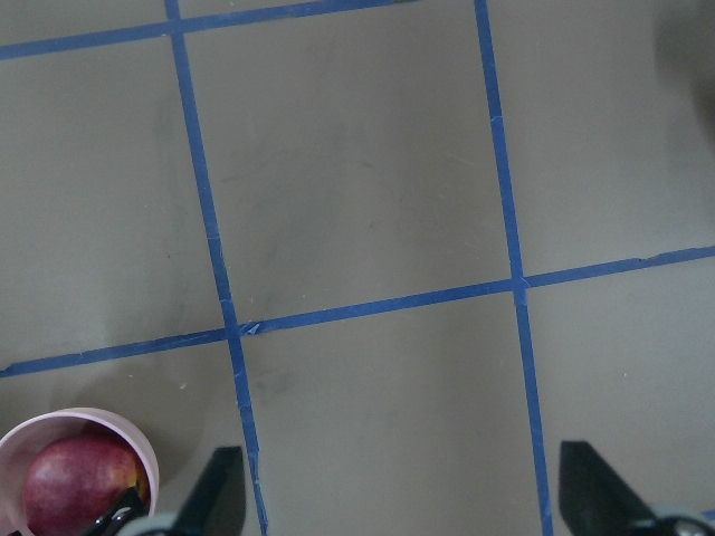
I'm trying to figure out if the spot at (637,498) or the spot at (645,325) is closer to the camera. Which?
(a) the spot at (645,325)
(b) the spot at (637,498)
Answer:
(b)
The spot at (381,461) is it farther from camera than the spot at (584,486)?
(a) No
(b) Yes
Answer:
(b)
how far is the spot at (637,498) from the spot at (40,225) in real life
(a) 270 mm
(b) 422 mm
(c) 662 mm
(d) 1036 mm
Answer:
(b)
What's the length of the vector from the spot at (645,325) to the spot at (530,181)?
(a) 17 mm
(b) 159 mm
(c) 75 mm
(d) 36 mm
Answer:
(b)
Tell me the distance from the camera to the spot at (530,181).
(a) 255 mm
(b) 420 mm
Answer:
(b)
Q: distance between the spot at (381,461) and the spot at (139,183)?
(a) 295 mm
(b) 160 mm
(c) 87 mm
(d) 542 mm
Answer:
(a)
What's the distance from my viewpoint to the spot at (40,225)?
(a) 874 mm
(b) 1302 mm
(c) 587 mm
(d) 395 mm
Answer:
(d)
